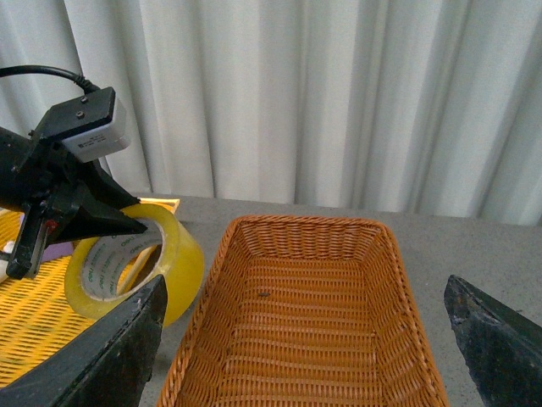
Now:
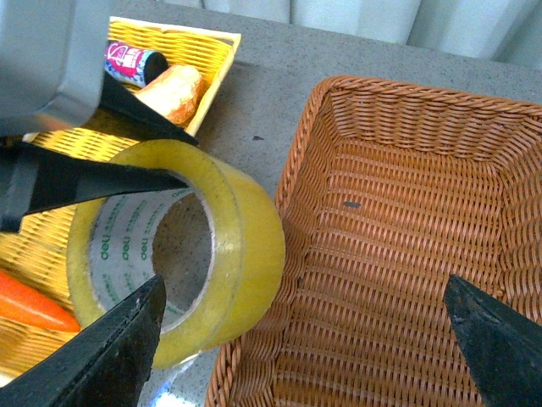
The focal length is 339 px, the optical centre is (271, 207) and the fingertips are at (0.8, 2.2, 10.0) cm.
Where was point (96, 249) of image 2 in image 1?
[86, 273]
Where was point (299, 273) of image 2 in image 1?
[227, 344]
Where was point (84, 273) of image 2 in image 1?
[78, 285]
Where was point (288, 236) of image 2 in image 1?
[216, 311]
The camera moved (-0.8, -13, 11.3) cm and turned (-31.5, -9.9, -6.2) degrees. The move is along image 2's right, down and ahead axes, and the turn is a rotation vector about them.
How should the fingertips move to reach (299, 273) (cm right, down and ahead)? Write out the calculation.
Match in image 1: (227, 344)
Lens distortion: small
Without the rotation = (227, 344) rotated by (31.5, 9.9, 6.2) degrees = (284, 148)
Disparity in y = 148 - 273 = -125 px
Pixels from centre = 148 - 207 = -59 px
Depth = (focal length × move down - pixels from centre × move ahead) / disparity = (339 × (-13) - (-59) × 11.3) / (-125) = (-4407 - (-666.7)) / (-125) = -3740.3 / (-125) = 29.9 cm
Right of the camera = (x - centre x) × depth / focal length = (299 - 271) × 29.9 / 339 = 2.5 cm
Down from the camera = (y - centre y) × depth / focal length = (273 - 207) × 29.9 / 339 = 5.8 cm
From the fingertips = (right, down, depth) - fingertips = (2.5, 5.8, 29.9) - (0.8, 2.2, 10.0) = (1.7, 3.6, 19.9) cm
Between the fingers? no
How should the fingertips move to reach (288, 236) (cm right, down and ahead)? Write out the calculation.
Match in image 1: (216, 311)
Lens distortion: small
Without the rotation = (216, 311) rotated by (31.5, 9.9, 6.2) degrees = (276, 116)
Disparity in y = 116 - 236 = -120 px
Pixels from centre = 116 - 207 = -91 px
Depth = (focal length × move down - pixels from centre × move ahead) / disparity = (339 × (-13) - (-91) × 11.3) / (-120) = (-4407 - (-1028.3)) / (-120) = -3378.7 / (-120) = 28.2 cm
Right of the camera = (x - centre x) × depth / focal length = (288 - 271) × 28.2 / 339 = 1.4 cm
Down from the camera = (y - centre y) × depth / focal length = (236 - 207) × 28.2 / 339 = 2.4 cm
From the fingertips = (right, down, depth) - fingertips = (1.4, 2.4, 28.2) - (0.8, 2.2, 10.0) = (0.6, 0.2, 18.2) cm
Between the fingers? no
